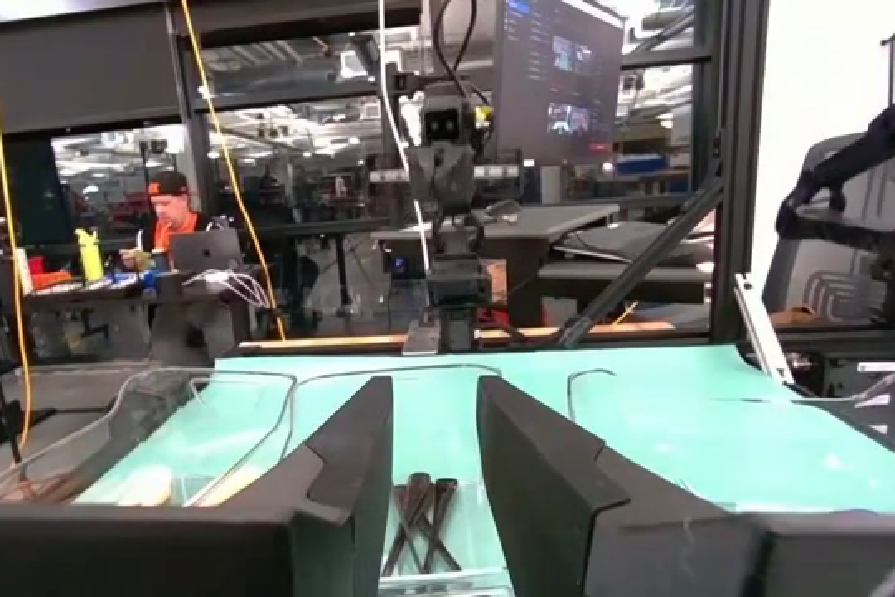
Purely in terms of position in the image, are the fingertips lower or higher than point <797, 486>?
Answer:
higher
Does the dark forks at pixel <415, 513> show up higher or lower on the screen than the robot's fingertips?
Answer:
lower
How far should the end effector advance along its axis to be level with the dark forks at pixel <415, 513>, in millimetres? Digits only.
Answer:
243
